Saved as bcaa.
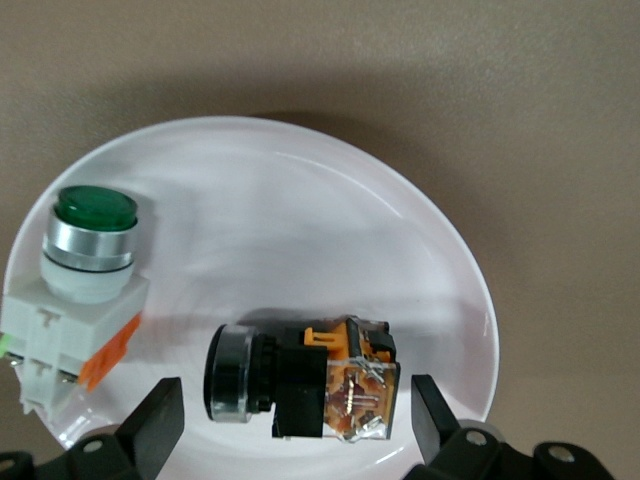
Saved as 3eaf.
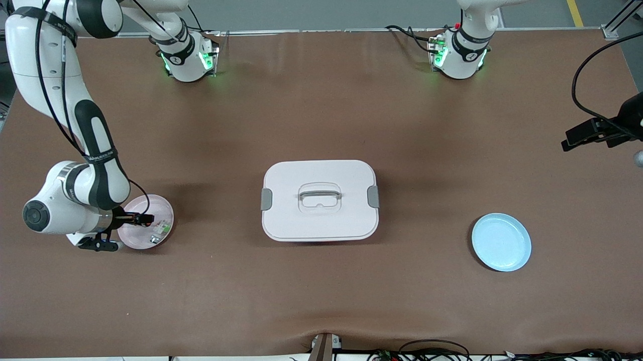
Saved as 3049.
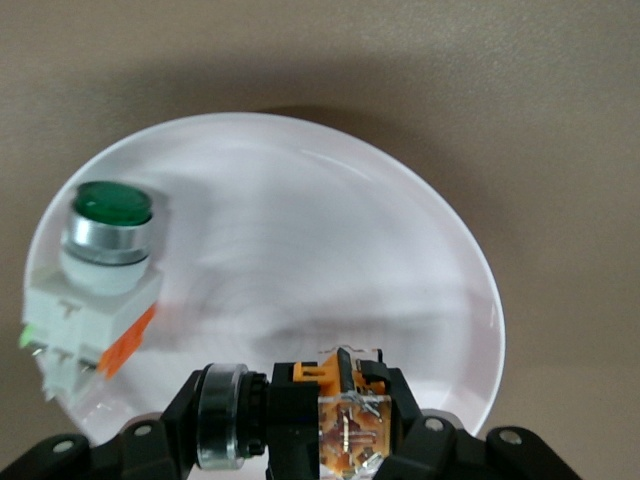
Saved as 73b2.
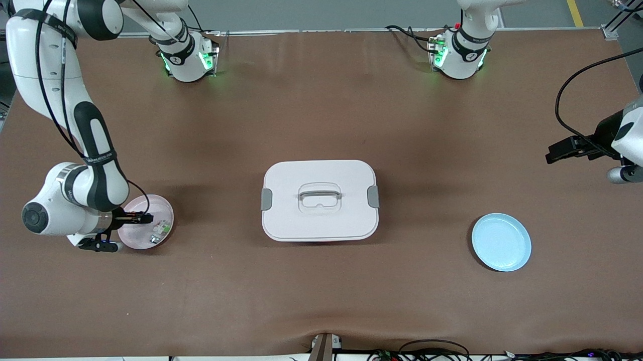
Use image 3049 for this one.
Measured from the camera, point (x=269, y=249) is 6.0 inches away.
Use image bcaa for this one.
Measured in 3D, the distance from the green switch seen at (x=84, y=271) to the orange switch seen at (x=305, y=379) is 3.2 inches.
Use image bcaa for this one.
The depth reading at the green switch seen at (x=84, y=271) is 4.8 inches.
